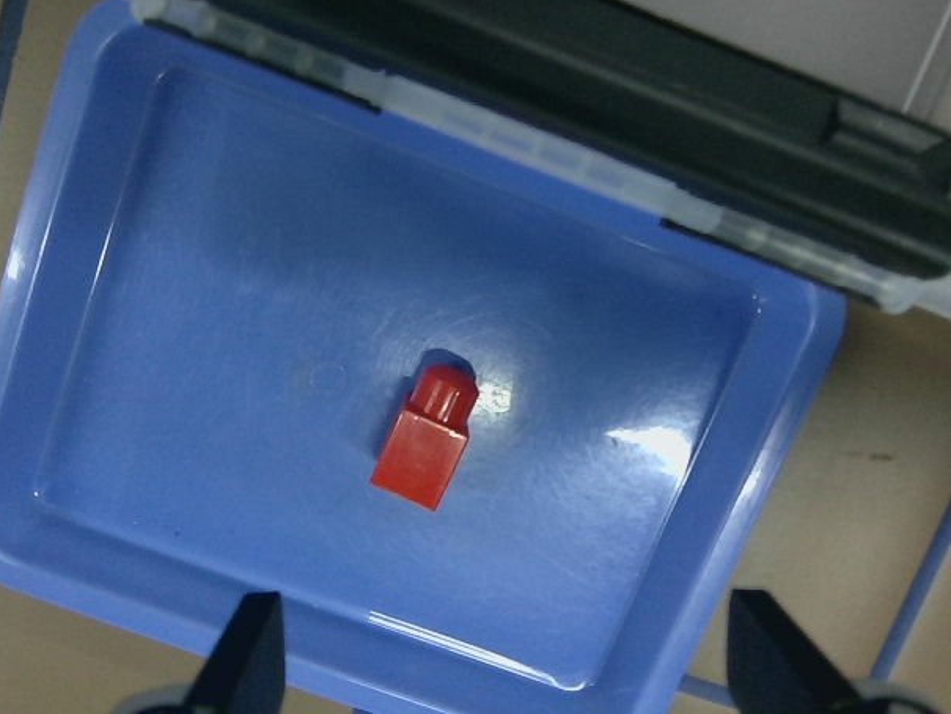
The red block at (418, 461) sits 15 cm from the gripper's fingertips.
